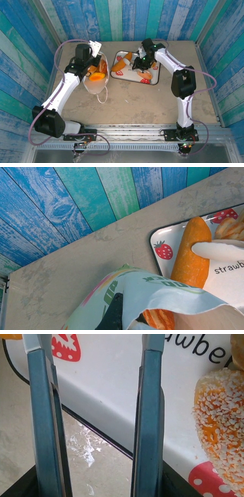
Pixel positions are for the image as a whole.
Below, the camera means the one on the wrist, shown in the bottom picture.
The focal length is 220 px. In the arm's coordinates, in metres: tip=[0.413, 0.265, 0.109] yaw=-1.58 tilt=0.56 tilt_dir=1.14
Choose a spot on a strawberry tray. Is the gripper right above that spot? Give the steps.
Strawberry tray: at (108, 375)
Where the gripper would land: (100, 469)
Offset right in the image ~ -0.047 m, after correcting for the viewing angle (in raw pixels, the point is right of the landing spot)
Offset up in the image ~ 0.025 m
Image right, in the arm's axes = (cos(yaw), sin(yaw)) = (cos(-1.58), sin(-1.58)) = (-0.009, -1.000)
Image up, in the arm's axes = (-sin(yaw), cos(yaw)) = (1.000, -0.009)
Move = offset right * image right + offset up * image up = -0.047 * (-0.009, -1.000) + 0.025 * (1.000, -0.009) = (0.025, 0.047) m
New position = tip + move = (0.413, 0.265) + (0.025, 0.047) = (0.438, 0.312) m
Length of the move = sqrt(0.025**2 + 0.047**2) = 0.053 m
Lined up (within 0.02 m)? 0.053 >= 0.02, so no
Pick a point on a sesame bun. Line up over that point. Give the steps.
Sesame bun: at (234, 430)
Where the gripper would land: (100, 469)
Offset right in the image ~ 0.051 m
Offset up in the image ~ 0.010 m
Image right, in the arm's axes = (cos(yaw), sin(yaw)) = (cos(-1.58), sin(-1.58)) = (-0.009, -1.000)
Image up, in the arm's axes = (-sin(yaw), cos(yaw)) = (1.000, -0.009)
Move = offset right * image right + offset up * image up = 0.051 * (-0.009, -1.000) + 0.010 * (1.000, -0.009) = (0.010, -0.051) m
New position = tip + move = (0.413, 0.265) + (0.010, -0.051) = (0.423, 0.214) m
Length of the move = sqrt(0.010**2 + (-0.051)**2) = 0.052 m
Lined up before moving (within 0.02 m)? 0.052 >= 0.02, so no
